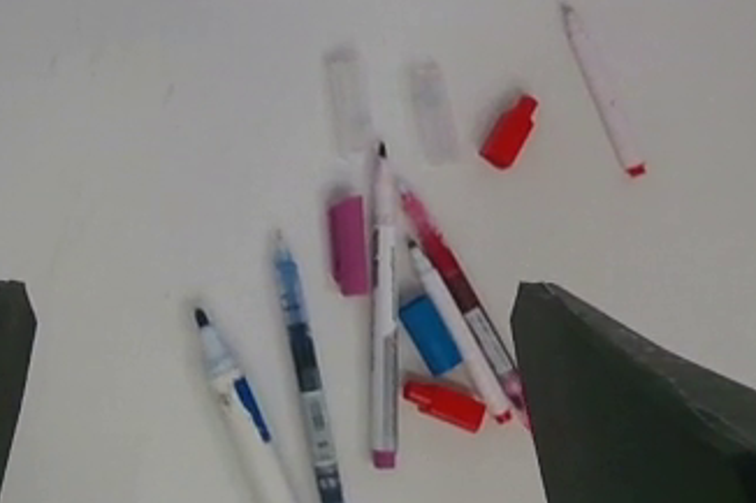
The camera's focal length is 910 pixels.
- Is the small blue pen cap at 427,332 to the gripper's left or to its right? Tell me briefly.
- That's right.
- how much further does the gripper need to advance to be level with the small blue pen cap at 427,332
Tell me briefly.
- About 113 millimeters.
